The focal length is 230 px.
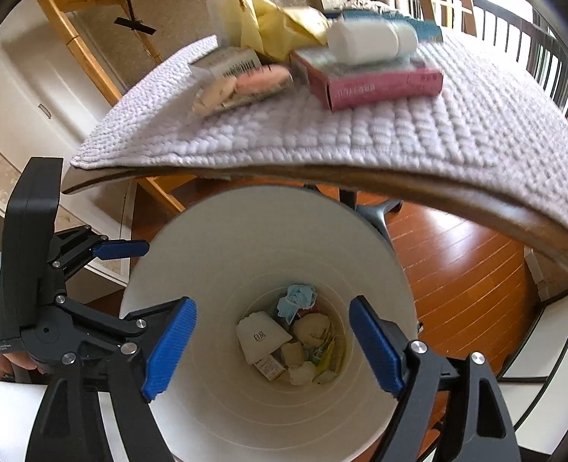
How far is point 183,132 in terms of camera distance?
0.495 feet

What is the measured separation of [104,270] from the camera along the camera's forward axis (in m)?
0.97

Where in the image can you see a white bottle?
[368, 41]

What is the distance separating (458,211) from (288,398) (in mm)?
334

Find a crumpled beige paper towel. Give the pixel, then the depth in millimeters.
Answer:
[315, 326], 348 millimeters

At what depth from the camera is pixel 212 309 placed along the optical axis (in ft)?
1.03

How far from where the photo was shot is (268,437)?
0.18m

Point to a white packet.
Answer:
[262, 336]

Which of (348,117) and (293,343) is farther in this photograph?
(293,343)

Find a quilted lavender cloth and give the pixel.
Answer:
(361, 138)

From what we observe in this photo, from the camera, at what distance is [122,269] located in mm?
1110

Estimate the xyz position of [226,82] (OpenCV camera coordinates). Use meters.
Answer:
(-0.038, -0.103, 0.135)

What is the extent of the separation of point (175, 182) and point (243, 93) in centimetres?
102.8

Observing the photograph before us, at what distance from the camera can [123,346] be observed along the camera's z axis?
64 mm

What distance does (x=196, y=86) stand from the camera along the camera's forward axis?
7.81 inches

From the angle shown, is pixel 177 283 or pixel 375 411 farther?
pixel 177 283

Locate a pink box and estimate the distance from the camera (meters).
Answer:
[376, 86], 0.107 meters

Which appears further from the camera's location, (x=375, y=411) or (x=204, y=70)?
(x=204, y=70)

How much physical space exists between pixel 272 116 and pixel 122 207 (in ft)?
5.26

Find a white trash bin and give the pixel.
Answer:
(247, 229)

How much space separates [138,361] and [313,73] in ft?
0.54

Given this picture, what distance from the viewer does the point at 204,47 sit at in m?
0.32

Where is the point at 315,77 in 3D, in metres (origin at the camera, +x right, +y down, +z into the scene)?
(0.019, -0.092, 0.116)
